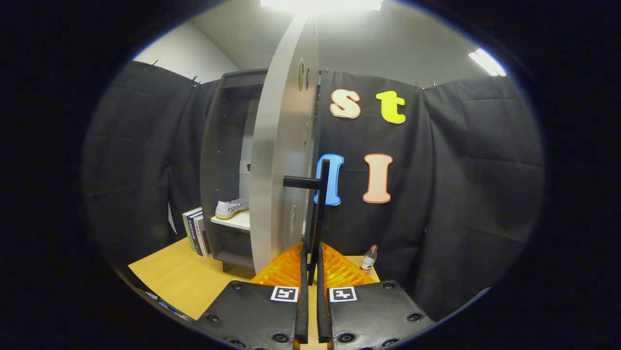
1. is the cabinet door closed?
no, the cabinet door is open.
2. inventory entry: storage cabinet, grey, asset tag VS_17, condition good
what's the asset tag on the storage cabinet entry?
the asset tag is VS_17.
3. Out of pixel (401, 247) and the shoe at (232, 208), which one is the farther away?
pixel (401, 247)
4. distance from camera to the cabinet at (228, 146)? Round it.
about 58 centimetres
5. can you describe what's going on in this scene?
a gripper with orange fingers is in front of a grey cabinet whose door is standing open, with a shoe on a shelf inside. black curtains hang behind it with colorful letter cutouts on them. there's also a light wood surface with some books and a small bottle nearby.
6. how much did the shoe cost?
i can't tell the price of the shoe from a photo.
